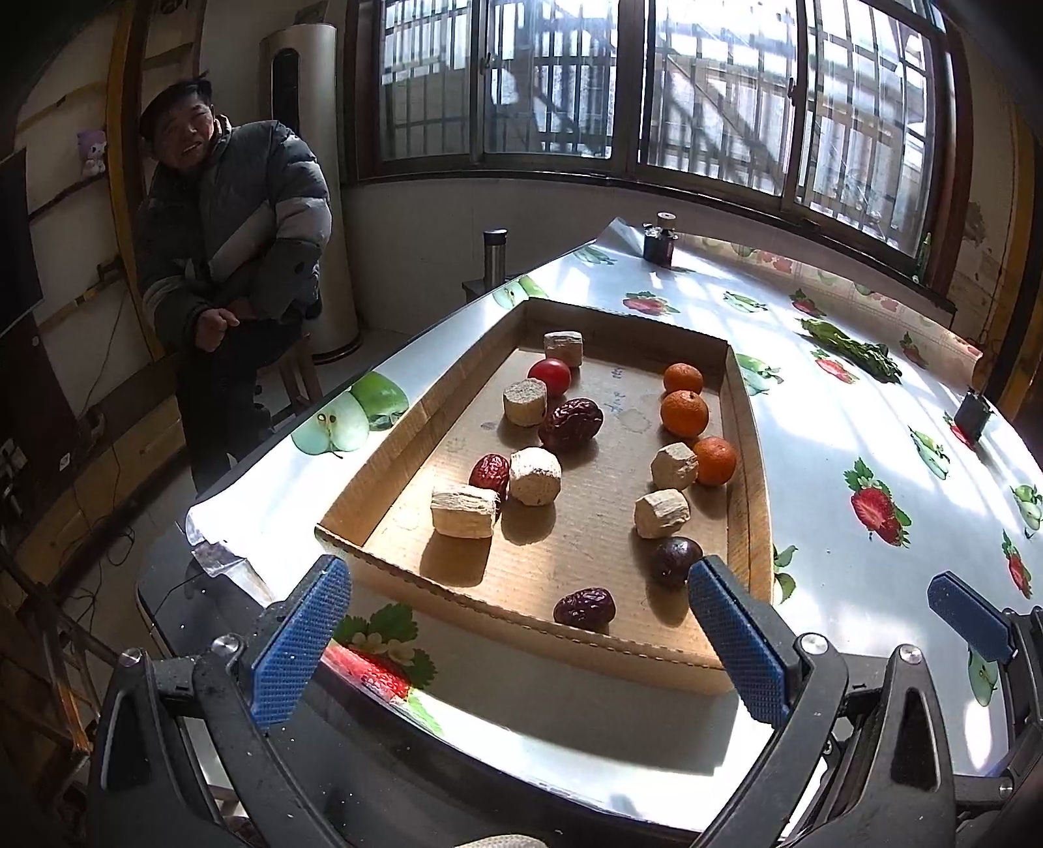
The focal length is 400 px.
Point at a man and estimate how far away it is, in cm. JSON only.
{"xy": [233, 216], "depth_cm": 62.3}
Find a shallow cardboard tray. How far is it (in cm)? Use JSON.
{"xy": [497, 587], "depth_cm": 18.5}
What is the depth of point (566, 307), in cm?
36.4
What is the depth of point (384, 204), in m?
1.563
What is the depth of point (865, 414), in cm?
31.5
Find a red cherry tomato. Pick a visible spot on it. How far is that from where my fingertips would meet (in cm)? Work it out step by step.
Where the fingertips would meet: pixel (519, 544), depth ≈ 13.1 cm
Red cherry tomato: pixel (555, 375), depth ≈ 28.9 cm
Forward = object depth − fingertip depth = 28.9 − 13.1 = 15.8 cm
Right of the fingertips ≈ 2.6 cm
Down from the fingertips ≈ -8.1 cm
Distance = √(forward² + right² + down²) = √(15.8² + 2.6² + (-8.1)²) = 17.9 cm
